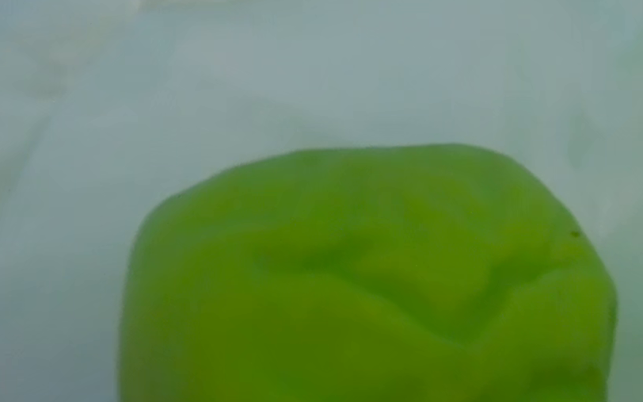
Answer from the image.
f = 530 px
1. I want to know how far the surface at <351, 73> is from the camera. (in millimetres) A rough figure will do.
158
2. camera to the surface at <192, 36> distance pls
(in millimetres) A rough figure will do.
171
3. how far away is the surface at <407, 38> from the surface at <192, 36>
(in millimetres) A rough figure will do.
67
